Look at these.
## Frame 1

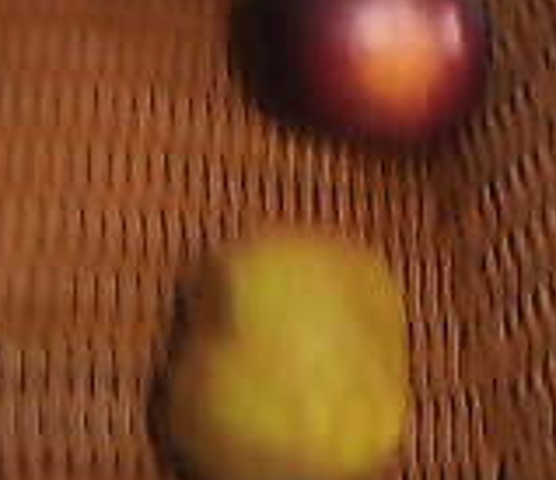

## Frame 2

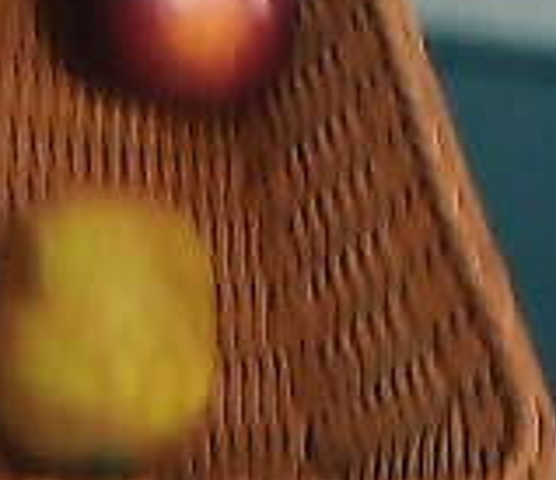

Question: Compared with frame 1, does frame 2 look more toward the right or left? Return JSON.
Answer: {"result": "right"}

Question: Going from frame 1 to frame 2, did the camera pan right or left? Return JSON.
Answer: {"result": "right"}

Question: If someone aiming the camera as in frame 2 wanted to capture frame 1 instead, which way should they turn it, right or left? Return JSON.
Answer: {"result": "left"}

